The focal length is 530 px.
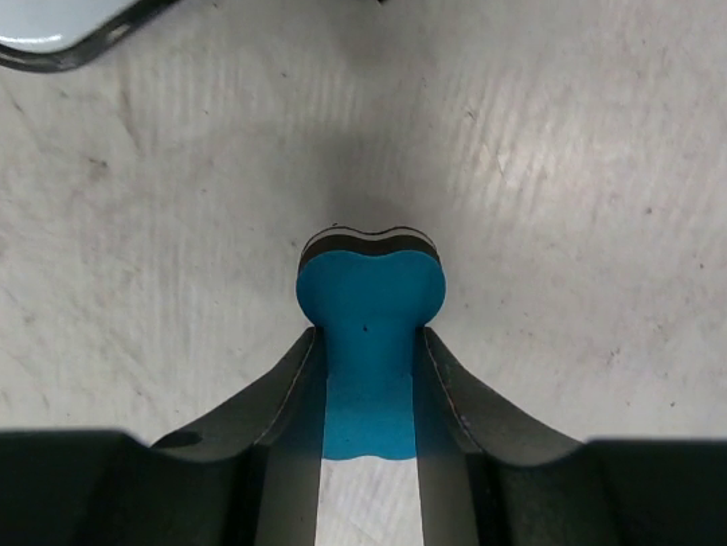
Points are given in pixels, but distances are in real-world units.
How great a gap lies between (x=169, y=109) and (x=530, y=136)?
113 millimetres

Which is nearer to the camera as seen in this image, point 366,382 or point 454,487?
point 454,487

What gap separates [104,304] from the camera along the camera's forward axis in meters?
0.188

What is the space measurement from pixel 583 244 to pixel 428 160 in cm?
5.9

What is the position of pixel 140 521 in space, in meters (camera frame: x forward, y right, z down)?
(0.036, -0.015, 0.017)

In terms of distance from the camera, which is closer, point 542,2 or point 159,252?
point 542,2

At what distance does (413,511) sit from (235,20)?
0.190 meters

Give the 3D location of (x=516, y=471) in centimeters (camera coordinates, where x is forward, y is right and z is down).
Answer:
(4.3, 1.3, 1.6)

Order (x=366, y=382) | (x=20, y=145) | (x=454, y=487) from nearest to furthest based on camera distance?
(x=454, y=487) < (x=366, y=382) < (x=20, y=145)

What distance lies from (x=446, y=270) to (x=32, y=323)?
15.0 centimetres

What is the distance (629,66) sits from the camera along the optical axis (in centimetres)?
15.6

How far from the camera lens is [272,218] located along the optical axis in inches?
6.90

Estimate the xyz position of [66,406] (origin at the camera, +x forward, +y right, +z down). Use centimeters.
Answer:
(20.2, -11.5, 5.2)

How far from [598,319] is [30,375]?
0.690ft

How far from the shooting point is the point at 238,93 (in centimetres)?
16.3

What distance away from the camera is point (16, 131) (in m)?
0.170

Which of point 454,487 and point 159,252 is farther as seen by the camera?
point 159,252

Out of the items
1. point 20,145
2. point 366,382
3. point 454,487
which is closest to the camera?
point 454,487

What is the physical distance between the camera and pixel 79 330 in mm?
191

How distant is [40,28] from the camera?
0.418 ft

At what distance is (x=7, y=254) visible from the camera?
7.22 inches

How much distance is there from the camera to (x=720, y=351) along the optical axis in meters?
0.183
